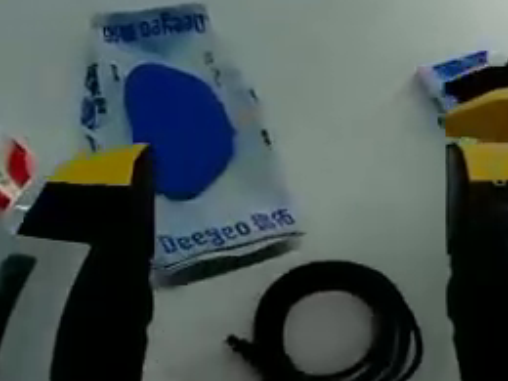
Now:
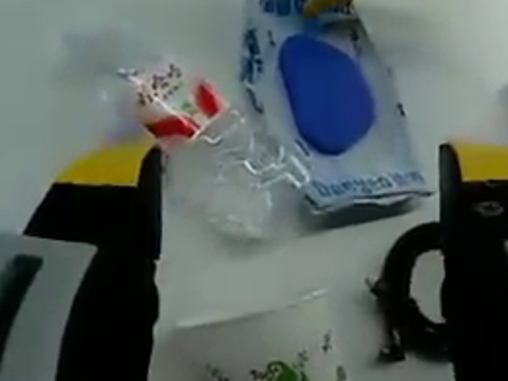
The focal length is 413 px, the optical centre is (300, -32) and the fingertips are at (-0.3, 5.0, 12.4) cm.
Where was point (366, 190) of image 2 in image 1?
[218, 241]
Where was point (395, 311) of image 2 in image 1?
[266, 368]
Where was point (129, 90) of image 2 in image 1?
out of view
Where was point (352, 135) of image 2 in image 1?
[206, 176]
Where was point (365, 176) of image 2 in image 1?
[220, 224]
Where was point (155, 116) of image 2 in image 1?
out of view
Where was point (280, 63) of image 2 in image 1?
[125, 100]
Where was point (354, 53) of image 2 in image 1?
[211, 77]
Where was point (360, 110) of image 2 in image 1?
[216, 144]
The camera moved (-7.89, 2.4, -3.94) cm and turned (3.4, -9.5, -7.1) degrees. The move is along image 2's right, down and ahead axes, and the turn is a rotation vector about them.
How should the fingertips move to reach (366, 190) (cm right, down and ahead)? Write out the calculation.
Match in image 1: (218, 241)
Lens distortion: too large to triangulate
Estimated depth ≈ 24.0 cm
Right of the camera ≈ 4.3 cm
Down from the camera ≈ 14.6 cm
Offset = (right, down, depth) - fingertips = (4.3, 14.6, 24.0) - (-0.3, 5.0, 12.4) = (4.6, 9.6, 11.6) cm
Is that point where the fingertips would close? no
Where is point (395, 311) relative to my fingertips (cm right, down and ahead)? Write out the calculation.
Match in image 1: (266, 368)
Lens distortion: too large to triangulate
Estimated depth ≈ 17.5 cm
Right of the camera ≈ 5.6 cm
Down from the camera ≈ 20.3 cm
Offset = (right, down, depth) - fingertips = (5.6, 20.3, 17.5) - (-0.3, 5.0, 12.4) = (5.9, 15.3, 5.1) cm
Is that point where the fingertips would close? no
